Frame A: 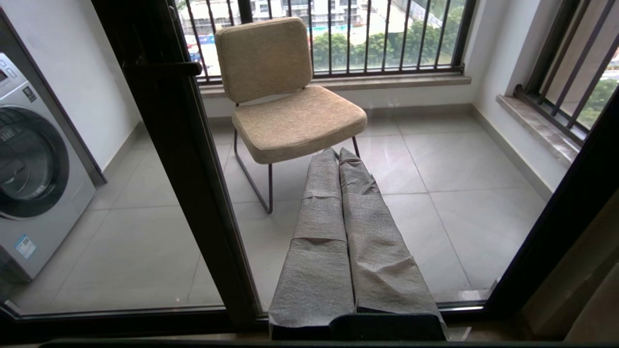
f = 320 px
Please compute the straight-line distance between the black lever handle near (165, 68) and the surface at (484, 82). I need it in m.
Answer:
2.40 metres
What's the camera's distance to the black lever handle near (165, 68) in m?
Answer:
0.47 metres
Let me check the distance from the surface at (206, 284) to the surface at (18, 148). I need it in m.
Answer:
1.02 metres
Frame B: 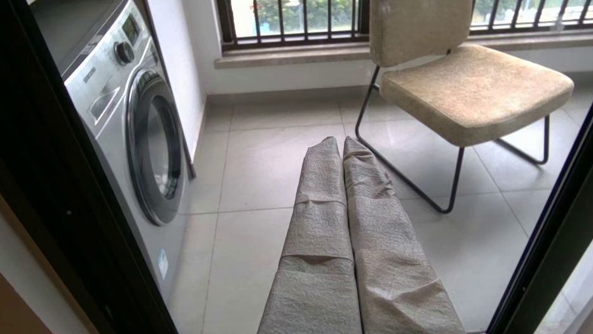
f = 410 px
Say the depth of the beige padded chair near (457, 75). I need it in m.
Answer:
1.76 metres
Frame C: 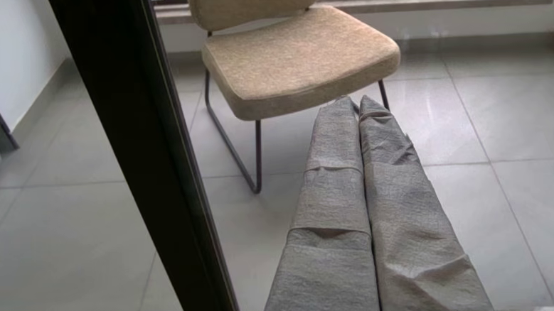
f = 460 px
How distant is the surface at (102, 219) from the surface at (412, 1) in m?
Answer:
1.71 metres
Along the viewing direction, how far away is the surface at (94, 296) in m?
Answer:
1.47 metres
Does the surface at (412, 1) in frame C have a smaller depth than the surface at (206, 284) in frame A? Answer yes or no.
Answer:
No
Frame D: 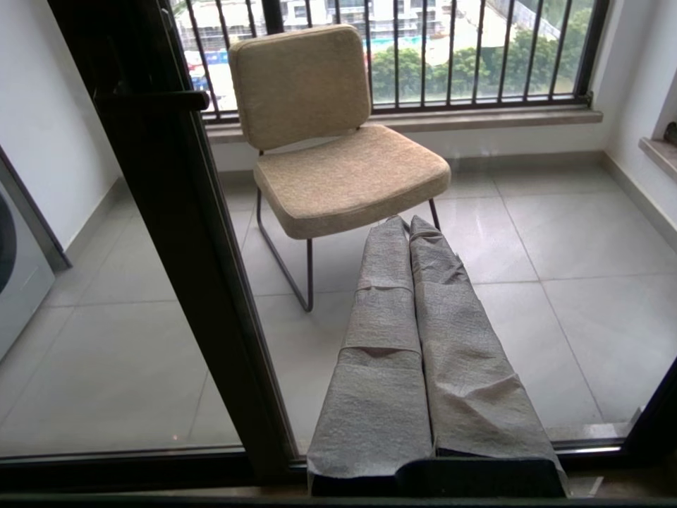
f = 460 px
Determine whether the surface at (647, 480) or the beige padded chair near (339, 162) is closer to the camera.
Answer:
The surface at (647, 480)
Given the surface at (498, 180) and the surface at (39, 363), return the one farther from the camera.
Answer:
The surface at (498, 180)
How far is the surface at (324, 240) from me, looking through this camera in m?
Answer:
2.04 metres
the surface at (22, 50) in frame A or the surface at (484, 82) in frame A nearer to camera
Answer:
The surface at (22, 50) in frame A
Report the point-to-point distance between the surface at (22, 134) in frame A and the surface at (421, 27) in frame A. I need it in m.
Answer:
2.37 metres
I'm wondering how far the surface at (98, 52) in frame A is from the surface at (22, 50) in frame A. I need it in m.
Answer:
0.63 metres
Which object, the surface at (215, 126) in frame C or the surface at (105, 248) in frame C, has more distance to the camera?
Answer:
The surface at (215, 126) in frame C
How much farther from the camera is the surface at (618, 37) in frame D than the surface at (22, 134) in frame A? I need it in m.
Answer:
0.66 metres
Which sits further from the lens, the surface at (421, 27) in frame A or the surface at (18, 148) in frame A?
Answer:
The surface at (421, 27) in frame A
